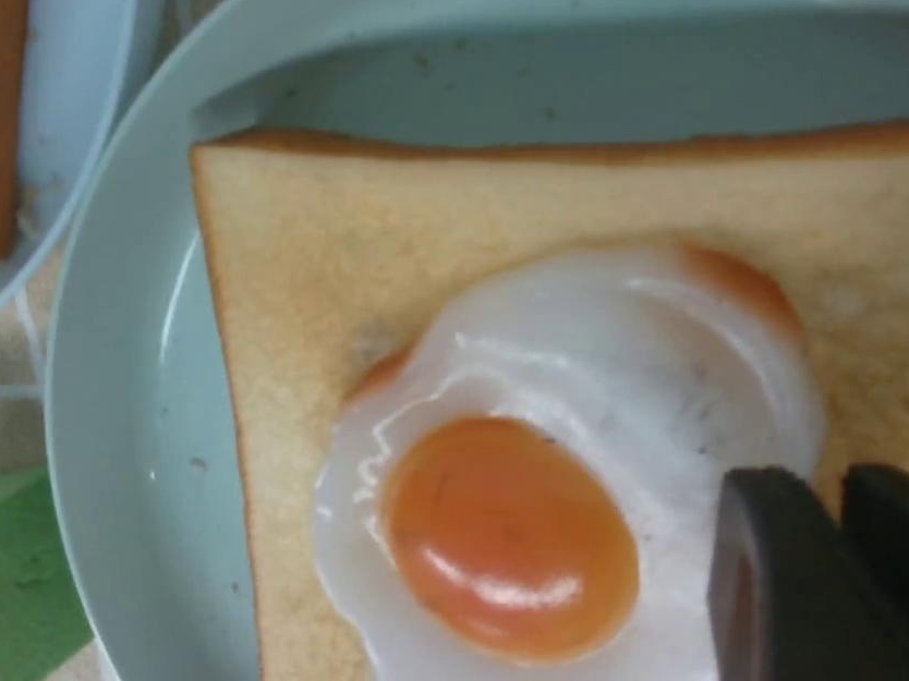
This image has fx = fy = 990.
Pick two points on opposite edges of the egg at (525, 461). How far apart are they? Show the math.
Actual size: about 7.2 cm
Endpoints: (326, 461), (815, 461)
Size in pixels = 815 - 326 = 489 px
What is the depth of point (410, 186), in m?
0.138
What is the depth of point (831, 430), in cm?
12.5
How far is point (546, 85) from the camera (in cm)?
14.4
